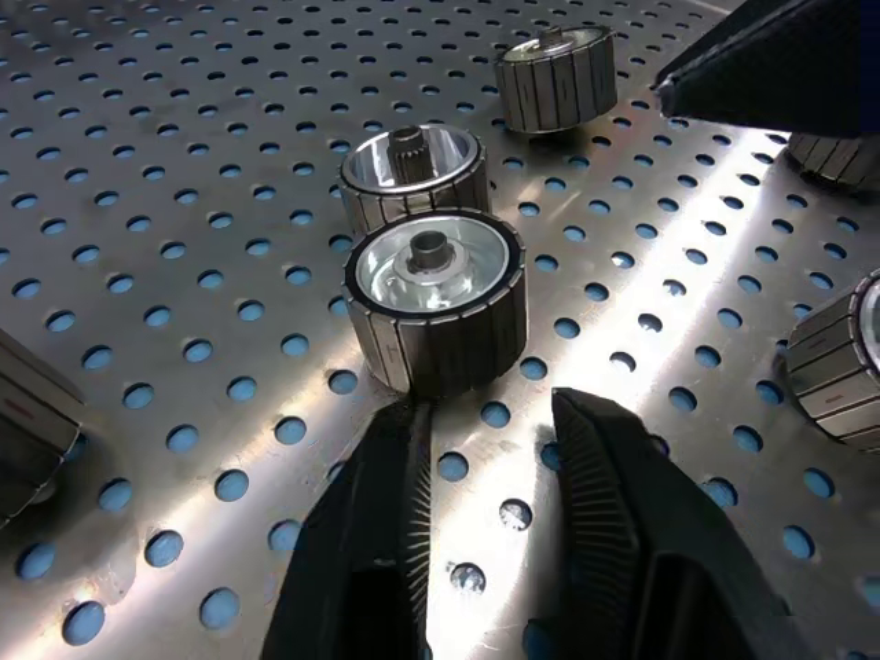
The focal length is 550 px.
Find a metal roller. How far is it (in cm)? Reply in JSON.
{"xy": [435, 281], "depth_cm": 10.9}
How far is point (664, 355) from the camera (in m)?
0.136
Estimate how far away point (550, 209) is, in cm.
16.7
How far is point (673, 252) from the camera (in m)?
0.158
